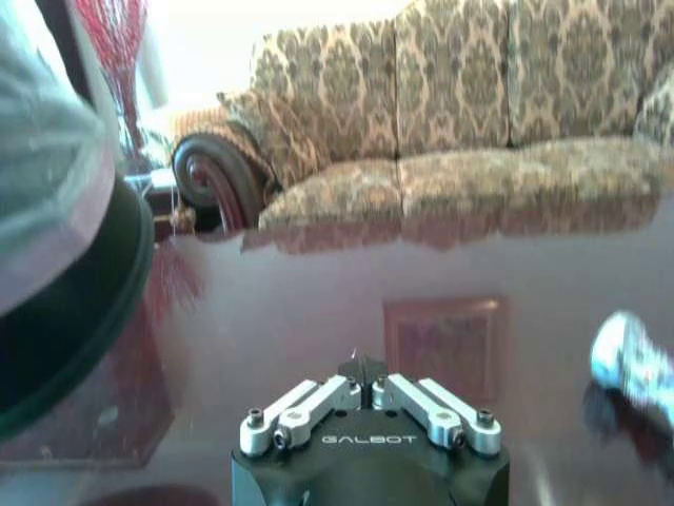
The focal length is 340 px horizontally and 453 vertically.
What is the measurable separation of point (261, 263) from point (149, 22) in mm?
1996

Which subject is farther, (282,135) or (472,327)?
(282,135)

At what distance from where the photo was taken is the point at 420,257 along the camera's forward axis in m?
0.654

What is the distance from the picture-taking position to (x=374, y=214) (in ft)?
3.996

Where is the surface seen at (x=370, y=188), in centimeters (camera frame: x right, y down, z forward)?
(11.1, -19.6, 128.8)

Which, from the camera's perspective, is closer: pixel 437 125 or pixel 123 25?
pixel 437 125

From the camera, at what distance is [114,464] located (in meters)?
0.346

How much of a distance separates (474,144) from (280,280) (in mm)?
1380

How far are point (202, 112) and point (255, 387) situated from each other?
162.1cm

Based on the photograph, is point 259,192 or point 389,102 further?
point 389,102

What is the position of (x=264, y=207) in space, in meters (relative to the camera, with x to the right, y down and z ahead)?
(-0.302, -0.151, 1.363)

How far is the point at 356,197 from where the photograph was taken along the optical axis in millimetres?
1261

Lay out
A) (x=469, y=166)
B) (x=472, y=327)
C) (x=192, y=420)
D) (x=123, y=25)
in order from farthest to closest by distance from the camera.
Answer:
(x=123, y=25), (x=469, y=166), (x=472, y=327), (x=192, y=420)

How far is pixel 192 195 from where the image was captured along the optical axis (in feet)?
4.429

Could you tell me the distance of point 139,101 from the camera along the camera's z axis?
2.189 m

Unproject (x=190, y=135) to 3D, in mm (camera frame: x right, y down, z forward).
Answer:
(-570, -347, 1289)

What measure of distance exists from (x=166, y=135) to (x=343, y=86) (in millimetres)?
887

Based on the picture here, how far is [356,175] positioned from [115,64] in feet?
5.147

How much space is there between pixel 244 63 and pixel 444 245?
1.814m

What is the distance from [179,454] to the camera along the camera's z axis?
0.347 meters

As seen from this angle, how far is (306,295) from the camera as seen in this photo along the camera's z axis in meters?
0.583

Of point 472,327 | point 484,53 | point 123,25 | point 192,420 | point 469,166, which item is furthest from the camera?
point 123,25

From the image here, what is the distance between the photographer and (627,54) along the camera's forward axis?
1.536m
